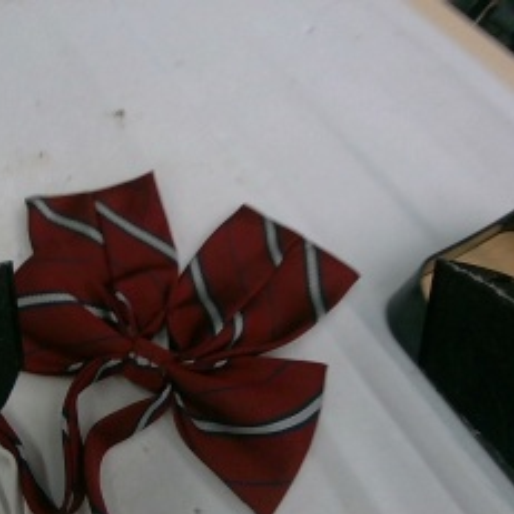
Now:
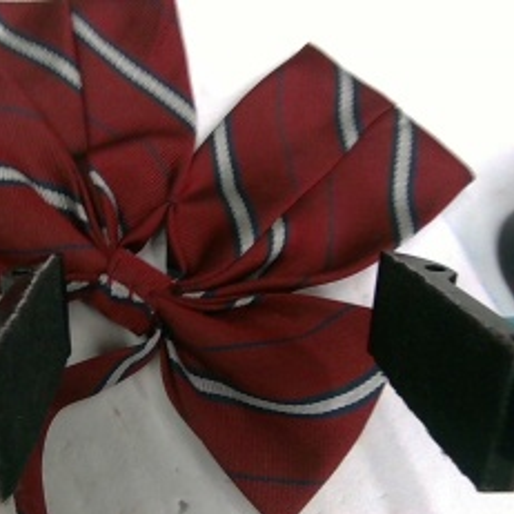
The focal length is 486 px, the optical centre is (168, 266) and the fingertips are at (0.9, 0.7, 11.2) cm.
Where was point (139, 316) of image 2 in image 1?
[156, 377]
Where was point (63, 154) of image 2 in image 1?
[97, 283]
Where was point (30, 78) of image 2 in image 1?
[71, 241]
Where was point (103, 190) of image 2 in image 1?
[124, 303]
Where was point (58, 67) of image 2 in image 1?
[89, 233]
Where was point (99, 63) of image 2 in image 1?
[113, 228]
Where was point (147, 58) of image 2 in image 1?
[143, 222]
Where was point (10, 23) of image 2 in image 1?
[56, 209]
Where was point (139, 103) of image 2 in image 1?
[140, 249]
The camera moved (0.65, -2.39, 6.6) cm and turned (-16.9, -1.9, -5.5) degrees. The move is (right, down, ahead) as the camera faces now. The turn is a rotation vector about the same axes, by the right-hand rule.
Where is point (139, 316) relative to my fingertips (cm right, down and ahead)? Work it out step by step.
Match in image 1: (156, 377)
Lens distortion: small
Without the rotation = (156, 377) rotated by (16.9, 1.9, 5.5) degrees = (169, 231)
Disparity in y = 231 − 316 = -85 px
Pixels from centre = 231 − 266 = -35 px
Depth = (focal length × move down − pixels from centre × move ahead) / disparity = (486 × (-2.39) − (-35) × 6.6) / (-85) = (-1161.54 − (-231)) / (-85) = -930.54 / (-85) = 10.9 cm
Right of the camera = (x − centre x) × depth / focal length = (139 − 168) × 10.9 / 486 = -0.7 cm
Down from the camera = (y − centre y) × depth / focal length = (316 − 266) × 10.9 / 486 = 1.1 cm
Offset = (right, down, depth) − fingertips = (-0.7, 1.1, 10.9) − (0.9, 0.7, 11.2) = (-1.6, 0.4, -0.3) cm
Would the fingertips close on that exact spot? yes
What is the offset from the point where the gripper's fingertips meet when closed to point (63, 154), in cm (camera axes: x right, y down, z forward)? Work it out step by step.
Match in image 1: (97, 283)
Lens distortion: small
Without the rotation = (97, 283) rotated by (16.9, 1.9, 5.5) degrees = (117, 131)
Disparity in x = 117 − 63 = 54 px
Pixels from centre = 117 − 168 = -51 px
Depth = (focal length × move right − pixels from centre × move ahead) / disparity = (486 × 0.65 − (-51) × 6.6) / 54 = (315.9 − (-336.6)) / 54 = 652.5 / 54 = 12.1 cm
Right of the camera = (x − centre x) × depth / focal length = (63 − 168) × 12.1 / 486 = -2.6 cm
Down from the camera = (y − centre y) × depth / focal length = (154 − 266) × 12.1 / 486 = -2.8 cm
Offset = (right, down, depth) − fingertips = (-2.6, -2.8, 12.1) − (0.9, 0.7, 11.2) = (-3.5, -3.5, 0.9) cm
Would the fingertips close on that exact spot? no
